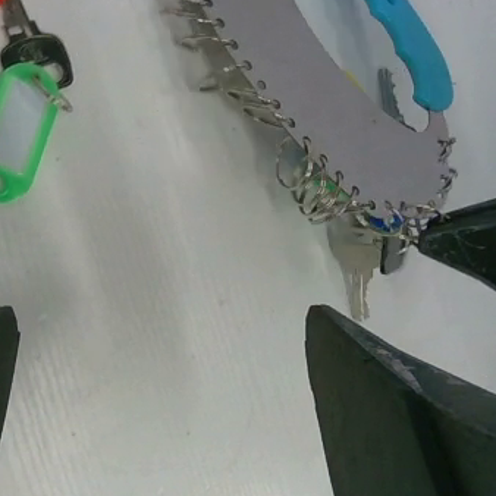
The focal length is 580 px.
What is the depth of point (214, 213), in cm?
24.2
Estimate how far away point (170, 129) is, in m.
0.229
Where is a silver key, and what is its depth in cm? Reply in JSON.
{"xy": [355, 245], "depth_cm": 28.7}
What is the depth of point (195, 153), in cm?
23.7
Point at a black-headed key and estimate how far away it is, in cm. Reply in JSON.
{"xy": [30, 46], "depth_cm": 19.4}
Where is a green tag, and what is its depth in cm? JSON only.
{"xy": [9, 141], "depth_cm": 19.0}
